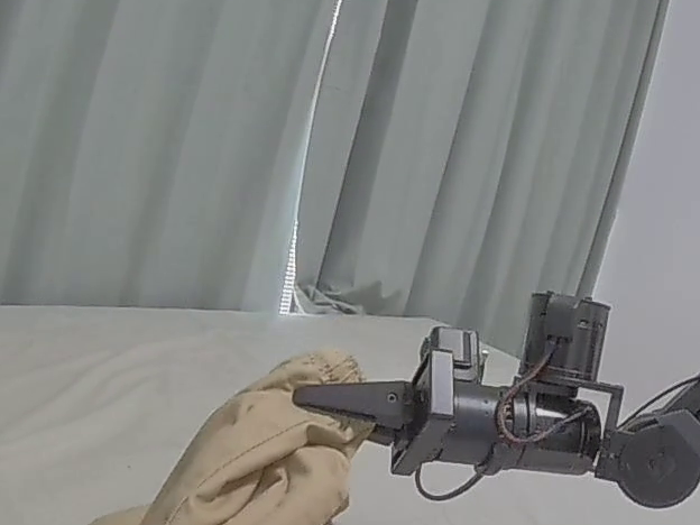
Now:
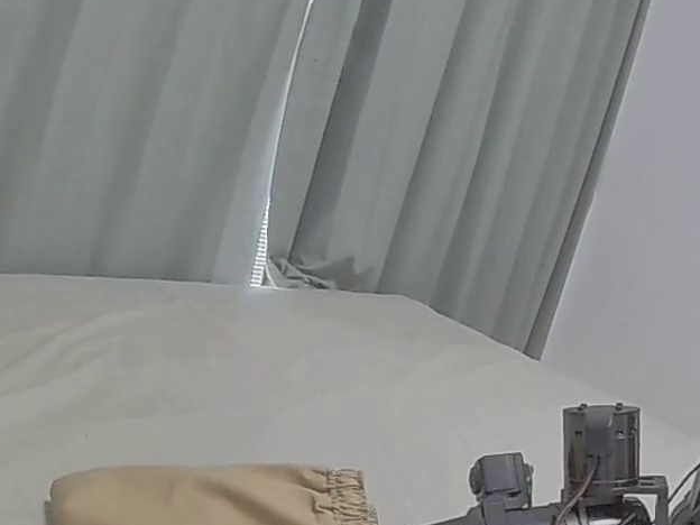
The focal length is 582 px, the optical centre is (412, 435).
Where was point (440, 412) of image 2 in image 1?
hidden
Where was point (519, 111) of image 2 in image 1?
[540, 132]
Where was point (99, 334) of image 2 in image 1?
[134, 366]
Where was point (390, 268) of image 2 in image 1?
[417, 292]
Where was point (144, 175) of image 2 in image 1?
[173, 206]
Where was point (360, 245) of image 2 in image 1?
[387, 269]
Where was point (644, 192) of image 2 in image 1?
[666, 207]
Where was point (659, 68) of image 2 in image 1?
[676, 84]
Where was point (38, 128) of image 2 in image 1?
[68, 162]
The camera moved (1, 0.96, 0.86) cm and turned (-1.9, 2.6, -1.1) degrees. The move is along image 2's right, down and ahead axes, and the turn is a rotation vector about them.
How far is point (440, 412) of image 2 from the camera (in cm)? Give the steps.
Same point in image 1: hidden, so can't triangulate
Estimated depth: about 87.2 cm
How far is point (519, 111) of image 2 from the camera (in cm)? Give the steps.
Same point in image 1: (540, 132)
Lens distortion: too large to triangulate
Estimated depth: about 170.3 cm
